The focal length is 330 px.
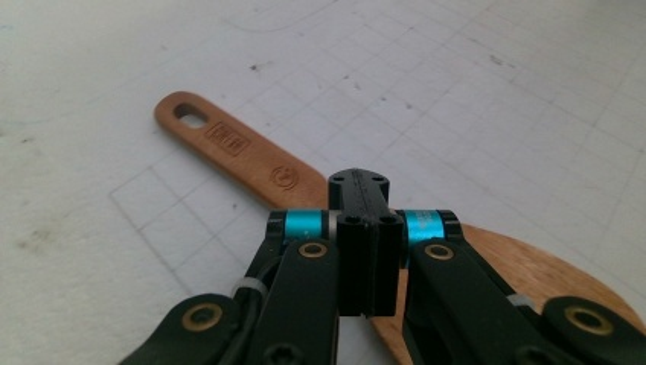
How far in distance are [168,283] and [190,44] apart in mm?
143

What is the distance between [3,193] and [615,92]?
318mm

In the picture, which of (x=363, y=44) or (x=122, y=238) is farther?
(x=363, y=44)

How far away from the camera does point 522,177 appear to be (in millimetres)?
158

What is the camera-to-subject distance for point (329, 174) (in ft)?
0.502

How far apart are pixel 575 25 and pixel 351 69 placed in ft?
0.556

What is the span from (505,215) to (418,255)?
10.3 centimetres

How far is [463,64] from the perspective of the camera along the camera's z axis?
0.200 metres

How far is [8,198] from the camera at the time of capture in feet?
0.454

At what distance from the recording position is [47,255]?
12.6cm

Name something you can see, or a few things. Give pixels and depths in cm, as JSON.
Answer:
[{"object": "spatula", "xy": [252, 156], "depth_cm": 14.7}]

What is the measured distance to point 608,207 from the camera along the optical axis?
5.95 inches

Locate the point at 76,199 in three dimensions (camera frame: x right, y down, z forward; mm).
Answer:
(-105, 7, 139)

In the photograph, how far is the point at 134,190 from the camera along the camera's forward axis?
143 mm

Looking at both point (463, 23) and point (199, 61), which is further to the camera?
point (463, 23)

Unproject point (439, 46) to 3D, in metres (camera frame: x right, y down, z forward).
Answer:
(0.074, -0.086, 0.208)

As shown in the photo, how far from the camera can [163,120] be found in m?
0.158

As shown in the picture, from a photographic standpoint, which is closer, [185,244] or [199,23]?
[185,244]
